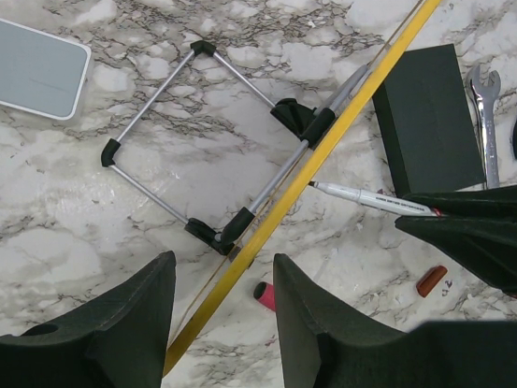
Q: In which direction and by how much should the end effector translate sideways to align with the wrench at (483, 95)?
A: right 0.296 metres
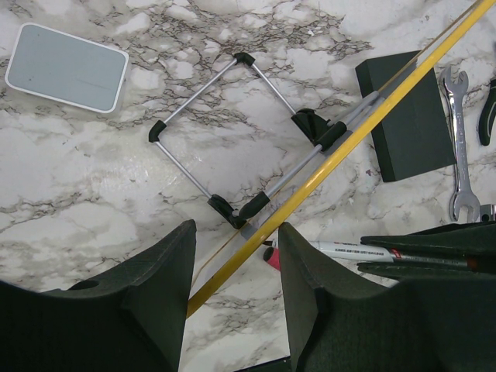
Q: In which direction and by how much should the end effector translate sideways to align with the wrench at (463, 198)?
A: right 0.312 metres
